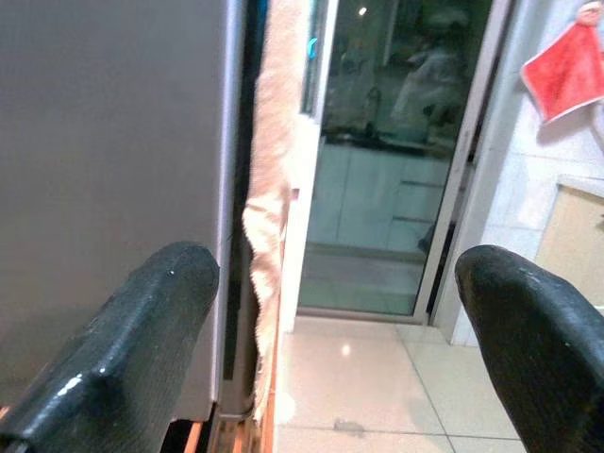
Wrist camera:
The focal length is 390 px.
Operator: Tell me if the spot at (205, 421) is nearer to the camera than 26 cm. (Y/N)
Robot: N
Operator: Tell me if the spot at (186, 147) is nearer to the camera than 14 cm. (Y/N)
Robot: N
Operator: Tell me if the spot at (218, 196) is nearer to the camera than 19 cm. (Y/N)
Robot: N
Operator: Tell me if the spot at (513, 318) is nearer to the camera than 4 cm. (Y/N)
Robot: N
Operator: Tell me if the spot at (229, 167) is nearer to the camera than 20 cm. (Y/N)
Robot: N
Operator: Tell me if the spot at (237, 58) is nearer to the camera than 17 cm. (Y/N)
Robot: N
